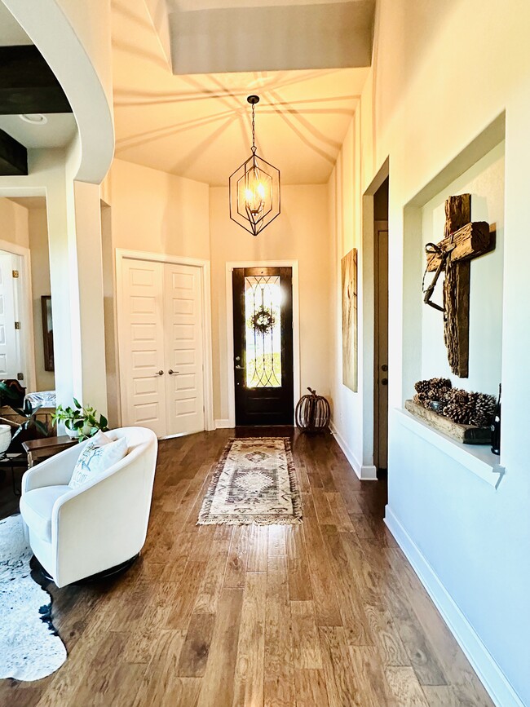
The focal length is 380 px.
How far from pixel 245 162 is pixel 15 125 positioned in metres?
2.13

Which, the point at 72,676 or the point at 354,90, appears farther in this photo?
the point at 354,90

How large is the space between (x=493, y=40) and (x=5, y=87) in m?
2.77

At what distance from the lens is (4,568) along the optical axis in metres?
2.28

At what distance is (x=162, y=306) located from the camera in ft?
16.0

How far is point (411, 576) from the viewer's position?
7.03 feet

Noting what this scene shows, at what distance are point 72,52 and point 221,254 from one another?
12.1ft

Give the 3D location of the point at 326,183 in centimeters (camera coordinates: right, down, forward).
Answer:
(85, -234, 530)

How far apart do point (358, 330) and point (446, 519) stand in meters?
2.03

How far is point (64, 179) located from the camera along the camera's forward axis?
3559 mm

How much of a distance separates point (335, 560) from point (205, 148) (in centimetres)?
414

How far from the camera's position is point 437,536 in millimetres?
1957

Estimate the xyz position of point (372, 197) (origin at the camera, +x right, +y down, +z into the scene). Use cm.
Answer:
(96, -139, 343)

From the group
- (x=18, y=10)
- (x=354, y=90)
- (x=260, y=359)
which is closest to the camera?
(x=18, y=10)

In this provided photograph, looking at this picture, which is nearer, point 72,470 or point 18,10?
point 18,10

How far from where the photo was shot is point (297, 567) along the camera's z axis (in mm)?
2238

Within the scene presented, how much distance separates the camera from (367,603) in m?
1.93

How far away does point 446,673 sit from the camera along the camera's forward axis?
1.54 m

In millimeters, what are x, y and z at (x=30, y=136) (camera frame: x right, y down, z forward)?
(-2017, -1866, 3303)

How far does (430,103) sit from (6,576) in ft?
11.4

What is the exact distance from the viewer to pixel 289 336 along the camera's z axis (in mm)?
5520

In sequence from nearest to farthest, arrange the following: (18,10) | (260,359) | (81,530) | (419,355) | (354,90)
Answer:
(18,10), (81,530), (419,355), (354,90), (260,359)

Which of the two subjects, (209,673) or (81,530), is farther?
(81,530)
